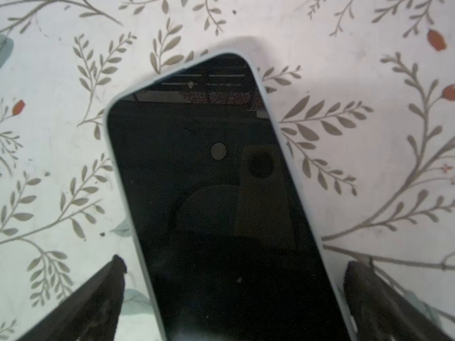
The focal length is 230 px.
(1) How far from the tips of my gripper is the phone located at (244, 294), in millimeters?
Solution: About 11 millimeters straight-line.
